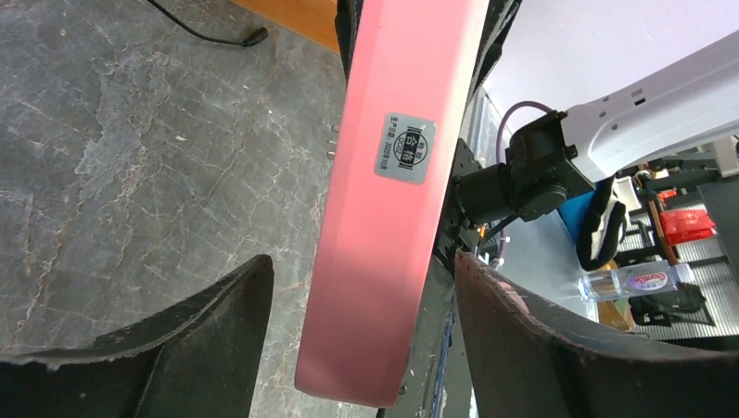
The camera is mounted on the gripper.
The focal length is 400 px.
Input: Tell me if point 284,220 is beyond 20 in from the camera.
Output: No.
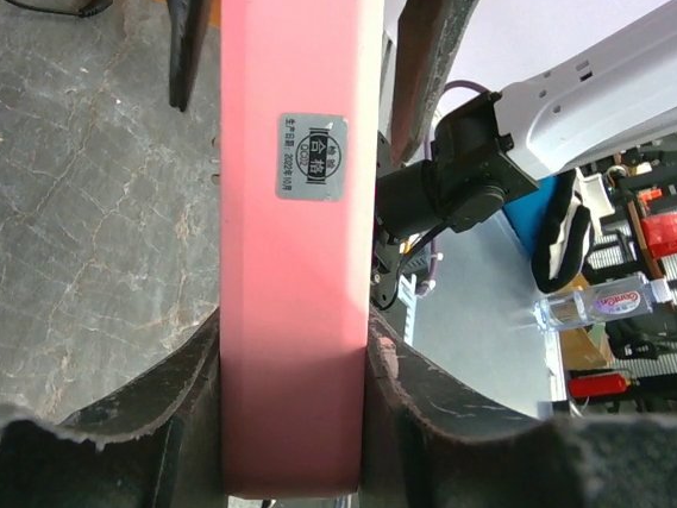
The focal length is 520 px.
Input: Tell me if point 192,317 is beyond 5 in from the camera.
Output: Yes.
